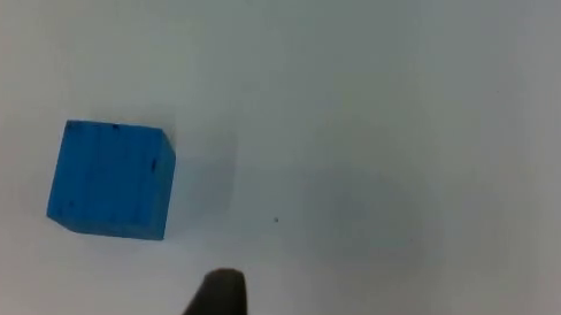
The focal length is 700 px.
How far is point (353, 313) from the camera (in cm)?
37.1
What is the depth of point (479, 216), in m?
0.386
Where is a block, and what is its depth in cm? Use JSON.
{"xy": [112, 179], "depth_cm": 34.6}
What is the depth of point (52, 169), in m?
0.403
